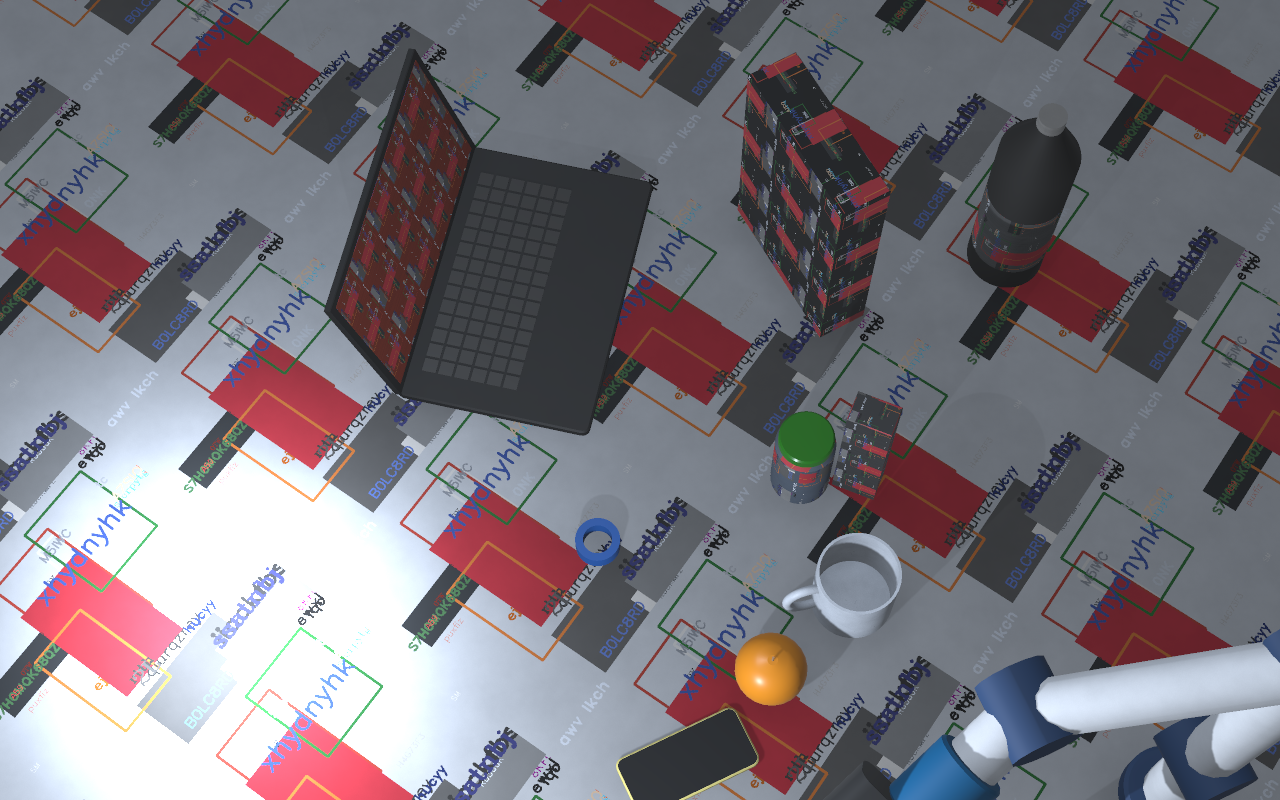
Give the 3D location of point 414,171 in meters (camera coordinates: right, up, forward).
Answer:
(-0.252, 0.256, 2.215)

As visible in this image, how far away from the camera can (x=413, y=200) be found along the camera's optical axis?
2.220m

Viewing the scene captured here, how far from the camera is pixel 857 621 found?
2.078 meters

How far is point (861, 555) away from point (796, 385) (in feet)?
0.730

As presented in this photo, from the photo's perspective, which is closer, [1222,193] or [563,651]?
[563,651]

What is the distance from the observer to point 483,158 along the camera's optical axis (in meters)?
2.355

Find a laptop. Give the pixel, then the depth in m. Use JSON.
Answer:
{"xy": [484, 268], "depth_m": 2.299}

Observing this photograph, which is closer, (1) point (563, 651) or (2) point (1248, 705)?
(2) point (1248, 705)

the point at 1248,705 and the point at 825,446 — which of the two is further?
the point at 825,446

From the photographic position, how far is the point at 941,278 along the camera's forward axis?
90.62 inches

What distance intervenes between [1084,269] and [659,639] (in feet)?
2.185

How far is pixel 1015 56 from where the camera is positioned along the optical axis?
2.417m

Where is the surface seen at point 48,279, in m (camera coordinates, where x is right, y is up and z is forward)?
(-0.691, 0.141, 2.312)

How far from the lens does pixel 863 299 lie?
2.239 meters

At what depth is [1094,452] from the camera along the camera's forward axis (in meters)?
2.216

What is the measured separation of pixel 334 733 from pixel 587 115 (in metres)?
0.800

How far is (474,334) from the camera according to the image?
2266 mm

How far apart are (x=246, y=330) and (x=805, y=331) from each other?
2.116 ft
